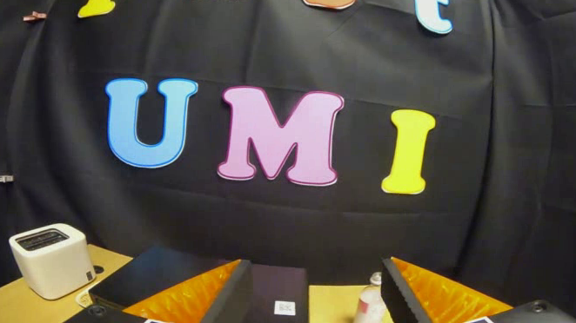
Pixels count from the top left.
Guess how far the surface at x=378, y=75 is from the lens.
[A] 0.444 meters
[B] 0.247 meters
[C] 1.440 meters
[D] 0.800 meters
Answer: D
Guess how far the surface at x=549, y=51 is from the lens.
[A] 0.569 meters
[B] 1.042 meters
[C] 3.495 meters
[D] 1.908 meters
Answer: A
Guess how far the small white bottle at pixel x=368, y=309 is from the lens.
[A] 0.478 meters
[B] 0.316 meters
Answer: A
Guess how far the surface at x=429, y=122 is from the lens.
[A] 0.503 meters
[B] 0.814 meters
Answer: B
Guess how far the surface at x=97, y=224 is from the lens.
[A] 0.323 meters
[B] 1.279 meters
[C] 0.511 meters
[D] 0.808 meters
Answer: D
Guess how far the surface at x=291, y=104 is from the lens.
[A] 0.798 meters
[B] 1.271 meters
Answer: A
